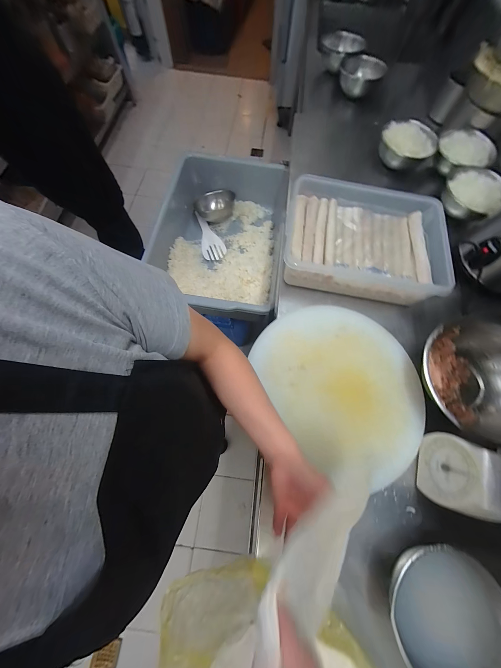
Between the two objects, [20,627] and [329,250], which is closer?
[20,627]

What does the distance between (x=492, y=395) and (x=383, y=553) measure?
0.365 meters

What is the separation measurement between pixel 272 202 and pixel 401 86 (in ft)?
2.812

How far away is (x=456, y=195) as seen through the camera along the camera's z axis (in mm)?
611

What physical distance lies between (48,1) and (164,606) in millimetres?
2334

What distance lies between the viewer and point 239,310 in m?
0.635

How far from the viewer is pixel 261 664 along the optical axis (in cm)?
15.2

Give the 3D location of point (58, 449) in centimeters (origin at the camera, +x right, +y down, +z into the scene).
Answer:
(-12.3, 7.4, 14.5)

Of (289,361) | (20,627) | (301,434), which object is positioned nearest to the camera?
(20,627)

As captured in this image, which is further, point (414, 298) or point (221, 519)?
point (221, 519)

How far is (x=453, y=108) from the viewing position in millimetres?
755

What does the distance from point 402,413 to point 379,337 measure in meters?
0.163

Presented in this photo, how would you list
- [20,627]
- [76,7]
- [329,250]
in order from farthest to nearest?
[76,7] → [329,250] → [20,627]

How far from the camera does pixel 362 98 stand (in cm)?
85.7

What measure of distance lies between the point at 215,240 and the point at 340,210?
19.50 inches

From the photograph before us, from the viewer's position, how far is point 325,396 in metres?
0.441

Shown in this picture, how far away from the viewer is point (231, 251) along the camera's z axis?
2.912 ft

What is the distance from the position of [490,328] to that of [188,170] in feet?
3.367

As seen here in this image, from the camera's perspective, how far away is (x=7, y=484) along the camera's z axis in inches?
4.96

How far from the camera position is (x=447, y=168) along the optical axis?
0.674 m

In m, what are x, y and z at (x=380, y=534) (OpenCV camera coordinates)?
(0.229, 0.352, 0.391)

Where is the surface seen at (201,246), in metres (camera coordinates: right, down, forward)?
(-0.191, -0.347, 0.887)
